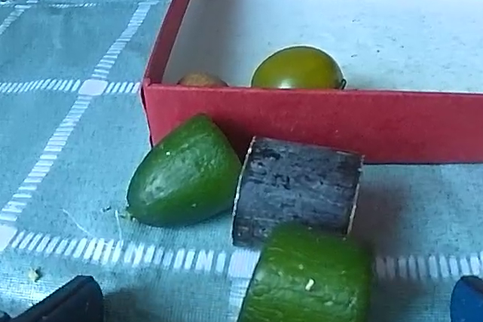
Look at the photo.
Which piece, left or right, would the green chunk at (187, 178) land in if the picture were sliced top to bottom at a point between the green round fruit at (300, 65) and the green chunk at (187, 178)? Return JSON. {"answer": "left"}
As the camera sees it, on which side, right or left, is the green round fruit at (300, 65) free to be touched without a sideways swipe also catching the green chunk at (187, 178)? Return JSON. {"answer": "right"}
